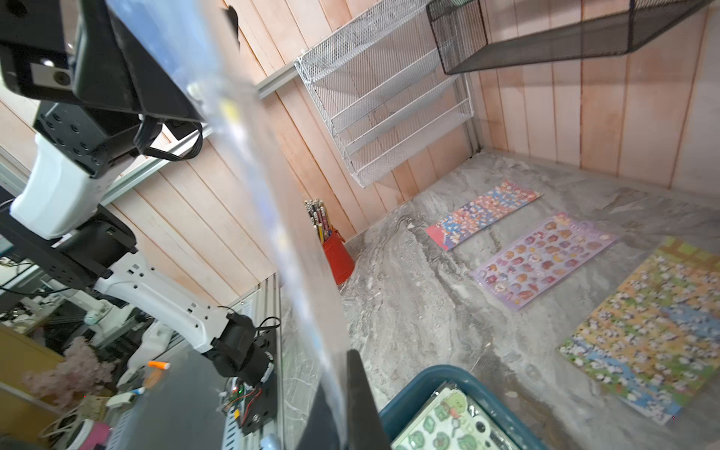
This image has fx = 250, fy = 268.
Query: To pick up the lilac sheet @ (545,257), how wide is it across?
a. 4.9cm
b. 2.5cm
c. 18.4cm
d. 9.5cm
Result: d. 9.5cm
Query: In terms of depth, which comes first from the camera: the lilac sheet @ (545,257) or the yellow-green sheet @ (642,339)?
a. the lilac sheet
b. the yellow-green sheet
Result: b. the yellow-green sheet
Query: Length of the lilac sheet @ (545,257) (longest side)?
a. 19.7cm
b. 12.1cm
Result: a. 19.7cm
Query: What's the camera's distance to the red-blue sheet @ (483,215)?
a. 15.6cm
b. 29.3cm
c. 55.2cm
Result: c. 55.2cm
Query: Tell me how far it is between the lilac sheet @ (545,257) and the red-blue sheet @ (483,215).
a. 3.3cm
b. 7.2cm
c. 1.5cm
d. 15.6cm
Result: d. 15.6cm
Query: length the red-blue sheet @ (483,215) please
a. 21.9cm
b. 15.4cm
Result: a. 21.9cm
